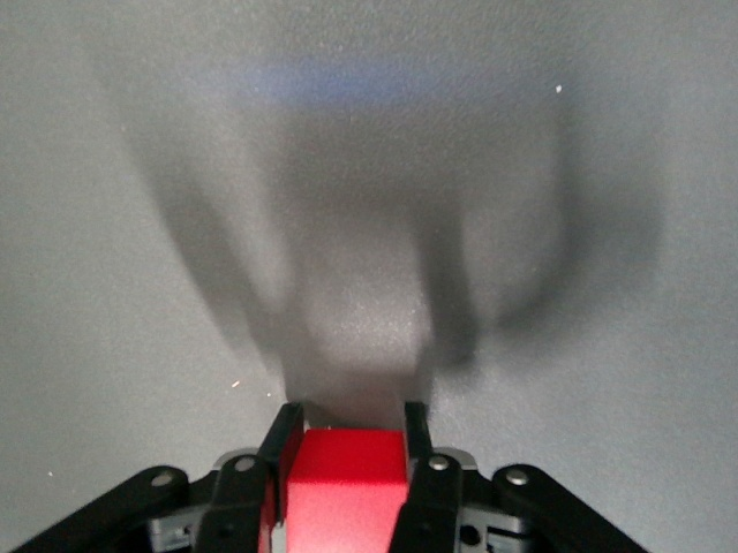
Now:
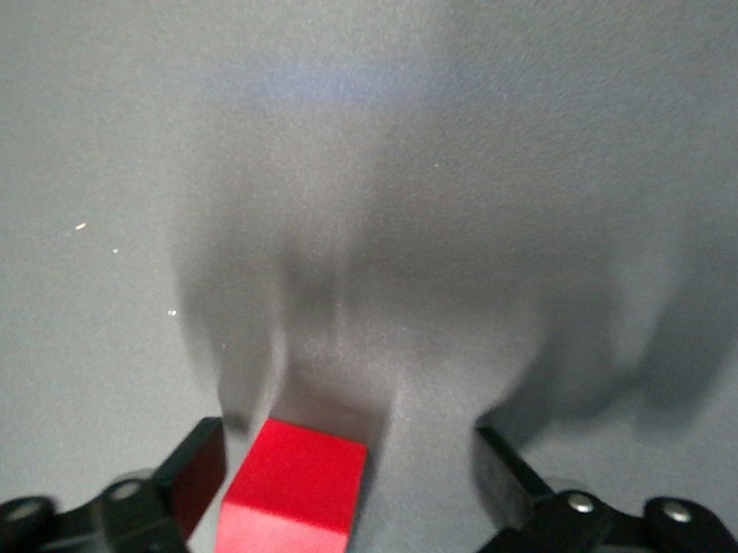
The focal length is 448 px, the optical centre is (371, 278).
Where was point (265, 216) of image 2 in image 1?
[387, 343]
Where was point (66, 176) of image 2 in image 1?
[208, 355]
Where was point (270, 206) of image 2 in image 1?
[390, 336]
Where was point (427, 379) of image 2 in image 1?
[557, 430]
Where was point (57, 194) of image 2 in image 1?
[204, 369]
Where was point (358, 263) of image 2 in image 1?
[477, 359]
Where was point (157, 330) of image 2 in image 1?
hidden
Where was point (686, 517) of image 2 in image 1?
on the gripper
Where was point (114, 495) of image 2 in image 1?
on the gripper
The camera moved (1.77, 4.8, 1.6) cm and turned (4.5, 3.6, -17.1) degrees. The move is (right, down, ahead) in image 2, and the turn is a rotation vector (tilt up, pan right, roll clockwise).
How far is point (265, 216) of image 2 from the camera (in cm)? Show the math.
Match in image 1: (387, 343)
Lens distortion: small
Corrected for the turn = (387, 343) rotated by (-4.5, -3.6, 17.1) degrees = (334, 377)
Parallax in y = 377 - 216 = 161 px
Pixels from centre = 377 - 278 = 99 px
Depth = (focal length * move down - pixels from centre * move ahead) / parallax = (448 * 4.8 - 99 * 1.6) / 161 = (2150.4 - 158.4) / 161 = 1992 / 161 = 12.4 cm
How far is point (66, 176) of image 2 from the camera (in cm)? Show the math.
Match in image 1: (208, 355)
Lens distortion: small
Corrected for the turn = (208, 355) rotated by (-4.5, -3.6, 17.1) degrees = (152, 336)
Parallax in y = 336 - 176 = 160 px
Pixels from centre = 336 - 278 = 58 px
Depth = (focal length * move down - pixels from centre * move ahead) / parallax = (448 * 4.8 - 58 * 1.6) / 160 = (2150.4 - 92.8) / 160 = 2057.6 / 160 = 12.9 cm
